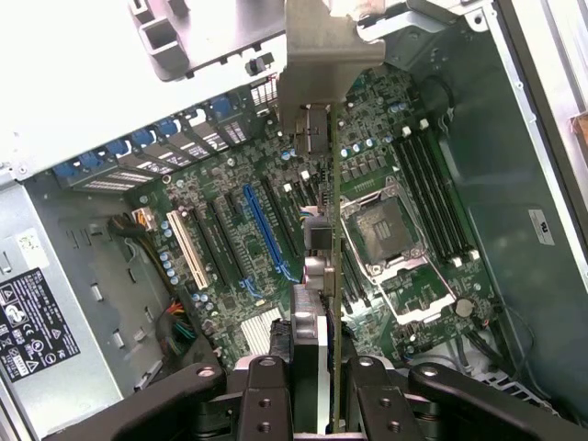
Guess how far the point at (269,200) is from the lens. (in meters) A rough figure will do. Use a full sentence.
The point at (269,200) lies at roughly 0.37 meters from the camera.

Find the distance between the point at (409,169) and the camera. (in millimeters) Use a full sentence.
The range from the camera to the point at (409,169) is 384 millimeters.

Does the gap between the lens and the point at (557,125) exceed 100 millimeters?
yes

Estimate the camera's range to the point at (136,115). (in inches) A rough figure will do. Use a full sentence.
The z-distance from the camera to the point at (136,115) is 9 inches.

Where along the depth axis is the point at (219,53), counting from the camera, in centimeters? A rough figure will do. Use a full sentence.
The distance from the camera to the point at (219,53) is 39 centimeters.

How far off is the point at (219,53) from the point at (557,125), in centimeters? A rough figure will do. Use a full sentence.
The 3D distance between the point at (557,125) and the point at (219,53) comes to 32 centimeters.

